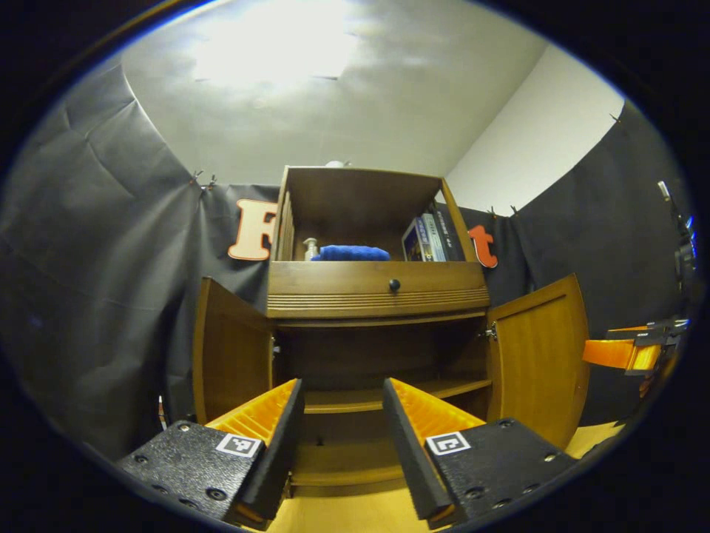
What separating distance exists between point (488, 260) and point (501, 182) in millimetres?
1137

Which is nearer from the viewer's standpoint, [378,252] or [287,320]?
[287,320]

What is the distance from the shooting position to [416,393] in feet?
0.375

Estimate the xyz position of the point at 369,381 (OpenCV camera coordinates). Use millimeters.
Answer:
(53, 436, 704)

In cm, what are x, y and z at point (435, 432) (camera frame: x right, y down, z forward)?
(3.7, 8.4, 7.6)

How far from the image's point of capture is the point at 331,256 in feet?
1.820

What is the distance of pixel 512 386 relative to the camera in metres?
0.380

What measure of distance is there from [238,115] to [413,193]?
186.1cm

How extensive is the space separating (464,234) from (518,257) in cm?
73.4

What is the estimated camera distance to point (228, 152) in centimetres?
187.1

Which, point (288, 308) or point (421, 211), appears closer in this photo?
point (288, 308)

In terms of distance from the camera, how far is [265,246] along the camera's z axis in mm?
898

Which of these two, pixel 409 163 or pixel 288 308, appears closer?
pixel 288 308

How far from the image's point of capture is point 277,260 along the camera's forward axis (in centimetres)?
56.1

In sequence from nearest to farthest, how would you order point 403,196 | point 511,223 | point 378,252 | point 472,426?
point 472,426 < point 378,252 < point 403,196 < point 511,223

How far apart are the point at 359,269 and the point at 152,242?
68.2 centimetres

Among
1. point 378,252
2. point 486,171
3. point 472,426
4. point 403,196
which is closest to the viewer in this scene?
point 472,426

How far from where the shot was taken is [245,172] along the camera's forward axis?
2.088 metres

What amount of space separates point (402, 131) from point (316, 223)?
180.5 centimetres

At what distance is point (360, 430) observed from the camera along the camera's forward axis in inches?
24.51

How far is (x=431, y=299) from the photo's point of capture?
505mm

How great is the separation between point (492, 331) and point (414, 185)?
24.08 inches

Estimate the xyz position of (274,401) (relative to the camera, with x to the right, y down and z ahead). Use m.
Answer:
(-0.045, 0.087, 0.107)
